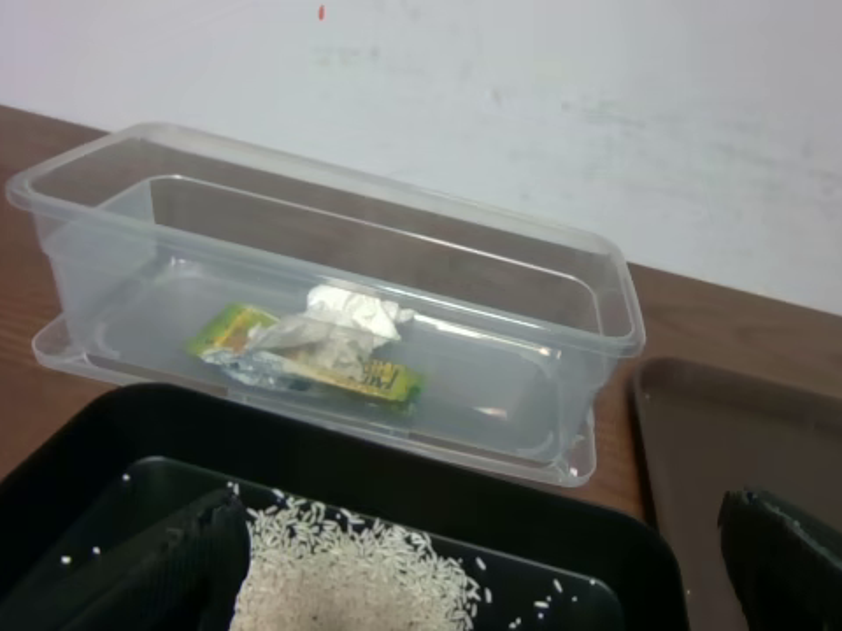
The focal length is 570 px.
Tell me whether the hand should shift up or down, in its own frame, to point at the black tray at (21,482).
down

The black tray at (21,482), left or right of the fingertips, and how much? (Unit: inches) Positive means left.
6.8

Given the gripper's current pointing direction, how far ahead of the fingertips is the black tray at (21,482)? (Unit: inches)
3.7

